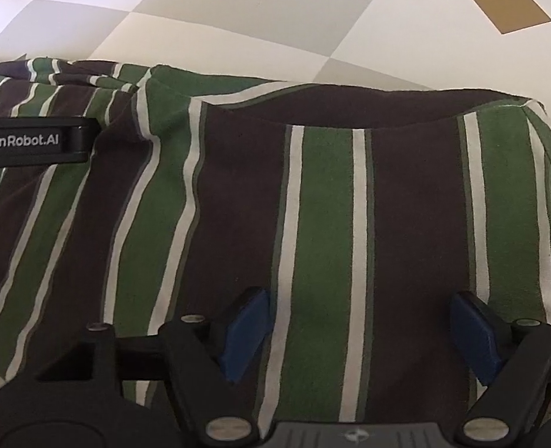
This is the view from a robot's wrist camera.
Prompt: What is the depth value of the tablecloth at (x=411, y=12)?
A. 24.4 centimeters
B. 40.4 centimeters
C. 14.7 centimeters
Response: A. 24.4 centimeters

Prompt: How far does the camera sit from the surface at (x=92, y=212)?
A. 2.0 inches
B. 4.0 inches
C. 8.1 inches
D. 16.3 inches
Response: C. 8.1 inches

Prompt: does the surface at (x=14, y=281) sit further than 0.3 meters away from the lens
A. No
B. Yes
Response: A. No

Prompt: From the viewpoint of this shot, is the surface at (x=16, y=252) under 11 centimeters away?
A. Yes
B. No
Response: B. No

